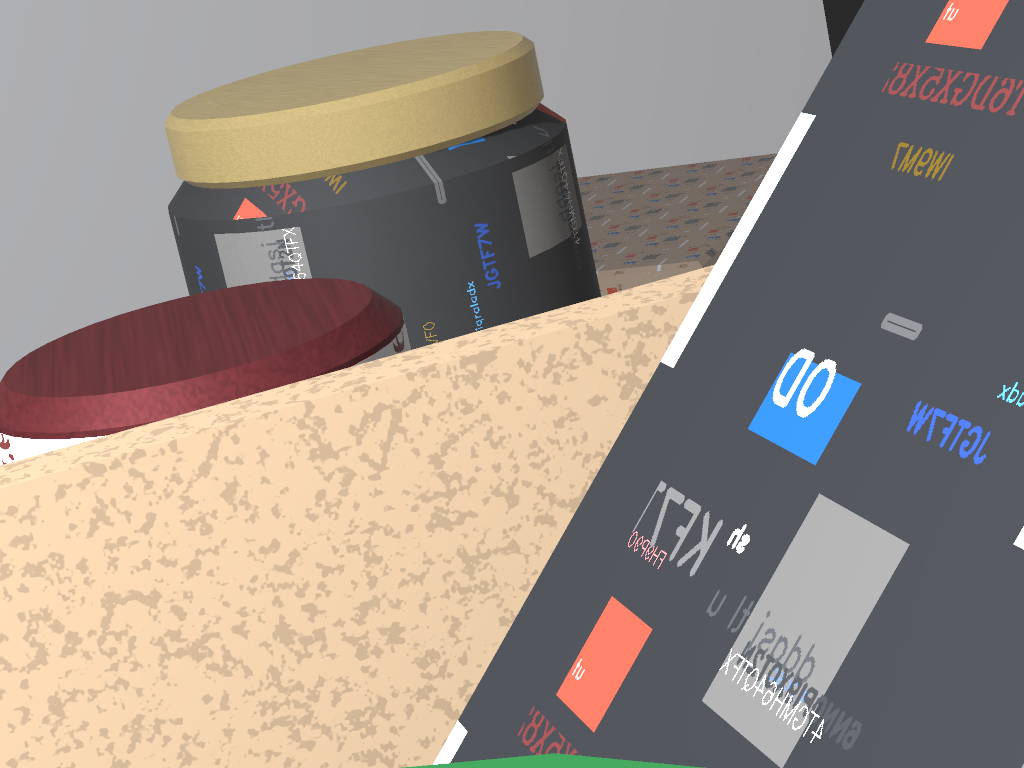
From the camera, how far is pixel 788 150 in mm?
284

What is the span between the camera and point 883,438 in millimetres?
233

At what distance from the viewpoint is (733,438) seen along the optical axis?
261 mm

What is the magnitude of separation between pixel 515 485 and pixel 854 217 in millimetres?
82

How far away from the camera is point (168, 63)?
2.954 m

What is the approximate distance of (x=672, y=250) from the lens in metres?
1.834

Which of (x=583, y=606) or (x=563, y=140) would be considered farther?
(x=563, y=140)

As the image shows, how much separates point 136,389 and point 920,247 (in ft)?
0.428

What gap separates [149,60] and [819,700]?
280.0 cm

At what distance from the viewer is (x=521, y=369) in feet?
1.057

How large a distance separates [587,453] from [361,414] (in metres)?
0.034

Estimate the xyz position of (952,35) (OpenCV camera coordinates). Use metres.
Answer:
(0.050, -0.039, 0.261)

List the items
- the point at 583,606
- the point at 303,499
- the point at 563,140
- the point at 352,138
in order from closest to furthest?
1. the point at 583,606
2. the point at 303,499
3. the point at 352,138
4. the point at 563,140

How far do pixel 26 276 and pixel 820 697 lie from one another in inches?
109.25

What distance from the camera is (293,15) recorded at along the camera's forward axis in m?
3.017

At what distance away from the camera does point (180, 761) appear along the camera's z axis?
31.8 centimetres

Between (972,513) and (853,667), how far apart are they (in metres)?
0.019

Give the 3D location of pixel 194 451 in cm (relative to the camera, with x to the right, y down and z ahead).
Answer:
(-4.2, 0.9, 31.0)

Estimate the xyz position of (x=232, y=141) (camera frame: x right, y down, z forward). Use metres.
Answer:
(-0.057, -0.049, 0.472)

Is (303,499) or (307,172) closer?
(303,499)

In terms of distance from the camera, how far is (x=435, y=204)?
0.468 meters

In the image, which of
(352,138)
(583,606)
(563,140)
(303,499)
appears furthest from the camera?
(563,140)
